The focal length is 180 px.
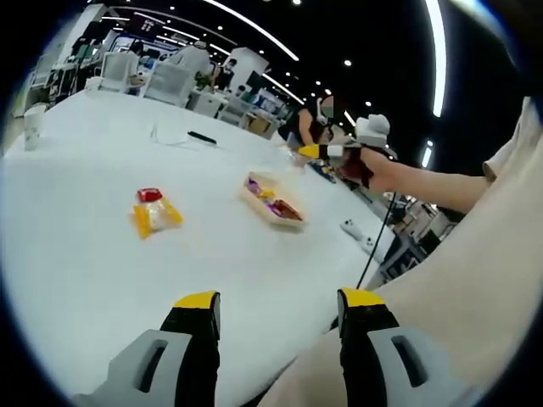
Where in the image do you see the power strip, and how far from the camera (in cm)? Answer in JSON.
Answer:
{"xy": [202, 137], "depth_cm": 57.5}

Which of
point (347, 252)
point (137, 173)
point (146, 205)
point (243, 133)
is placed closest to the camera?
point (146, 205)

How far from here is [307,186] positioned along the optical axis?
0.87 meters

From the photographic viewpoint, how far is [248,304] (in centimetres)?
21.5

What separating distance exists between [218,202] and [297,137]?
1.37m

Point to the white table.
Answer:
(93, 271)

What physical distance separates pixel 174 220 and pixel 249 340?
196 millimetres

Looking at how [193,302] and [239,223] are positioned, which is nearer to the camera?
[193,302]

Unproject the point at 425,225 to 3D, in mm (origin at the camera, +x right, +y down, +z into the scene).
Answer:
(4543, 524, 4044)

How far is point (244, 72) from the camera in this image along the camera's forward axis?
4349 mm

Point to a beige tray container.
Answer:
[273, 200]

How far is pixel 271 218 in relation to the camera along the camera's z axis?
393 millimetres

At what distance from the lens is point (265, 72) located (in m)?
4.55

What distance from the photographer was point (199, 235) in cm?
26.4

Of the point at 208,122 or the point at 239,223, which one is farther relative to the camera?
the point at 208,122

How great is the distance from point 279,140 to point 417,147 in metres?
4.26

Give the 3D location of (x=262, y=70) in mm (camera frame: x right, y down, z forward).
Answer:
(-424, -4398, 4538)

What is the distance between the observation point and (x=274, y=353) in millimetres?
171

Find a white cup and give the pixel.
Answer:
(34, 127)

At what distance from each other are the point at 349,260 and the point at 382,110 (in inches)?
181.50

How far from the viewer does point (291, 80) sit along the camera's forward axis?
14.976 ft
